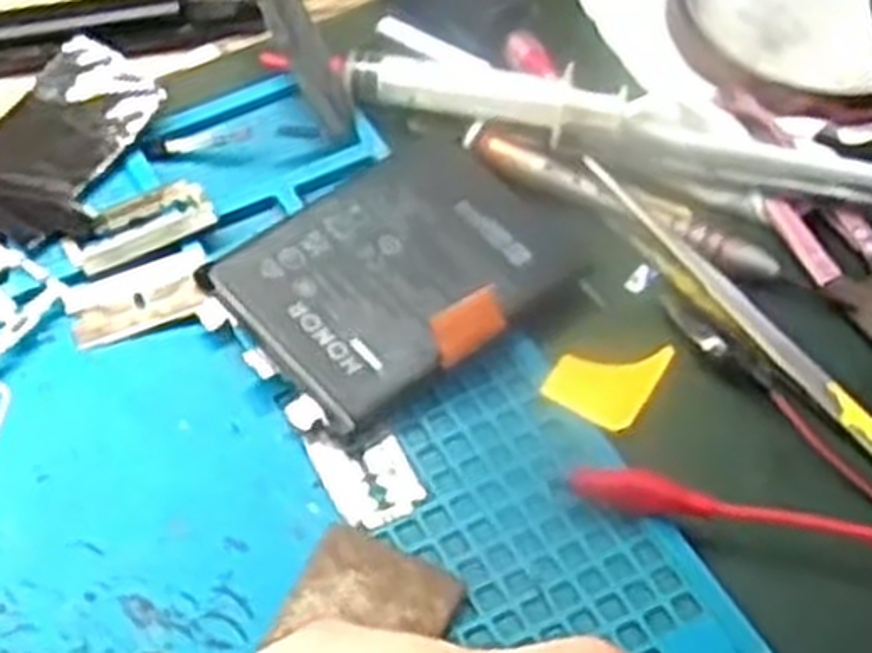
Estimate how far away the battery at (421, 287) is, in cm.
35.5
